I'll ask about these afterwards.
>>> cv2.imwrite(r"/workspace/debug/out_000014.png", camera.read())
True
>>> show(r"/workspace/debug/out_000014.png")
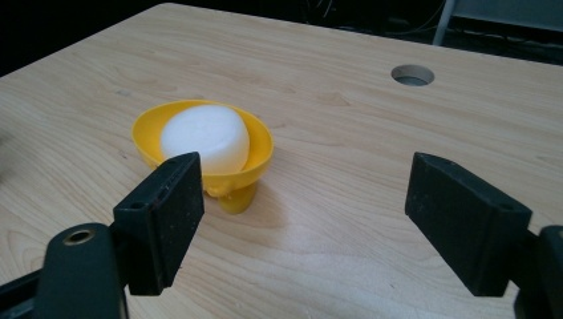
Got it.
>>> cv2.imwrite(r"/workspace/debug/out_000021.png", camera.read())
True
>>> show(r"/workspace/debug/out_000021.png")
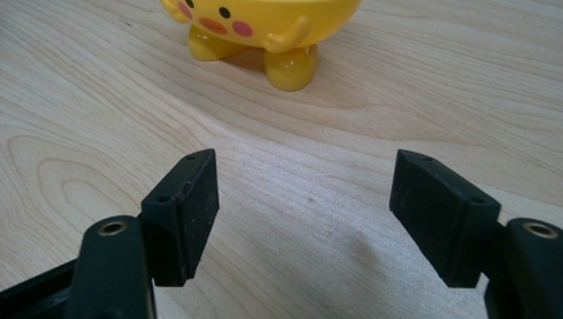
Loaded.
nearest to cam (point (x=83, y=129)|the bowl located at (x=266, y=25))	The bowl located at (x=266, y=25).
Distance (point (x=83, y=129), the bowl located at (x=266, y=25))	117 mm.
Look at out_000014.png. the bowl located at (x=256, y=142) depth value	228 mm.
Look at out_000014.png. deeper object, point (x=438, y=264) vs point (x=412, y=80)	Point (x=412, y=80).
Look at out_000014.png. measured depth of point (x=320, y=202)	236 mm.
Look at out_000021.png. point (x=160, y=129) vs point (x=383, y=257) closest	Point (x=383, y=257).
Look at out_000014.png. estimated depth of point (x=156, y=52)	458 mm.
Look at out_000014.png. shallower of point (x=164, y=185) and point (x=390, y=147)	Point (x=164, y=185).
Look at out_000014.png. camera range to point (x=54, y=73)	440 mm.
